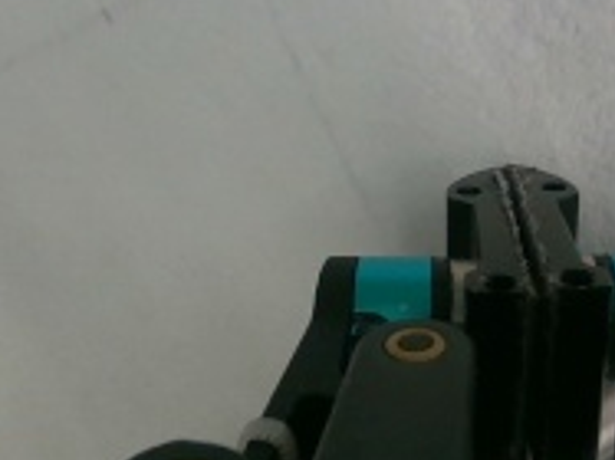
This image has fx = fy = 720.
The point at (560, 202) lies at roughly 8.4 cm from the camera.
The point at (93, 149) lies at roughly 12.4 cm from the camera.
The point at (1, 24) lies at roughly 12.3 cm from the camera.
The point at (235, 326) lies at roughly 12.5 cm from the camera.
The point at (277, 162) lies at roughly 11.8 cm from the camera.
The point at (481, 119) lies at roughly 11.1 cm from the camera.
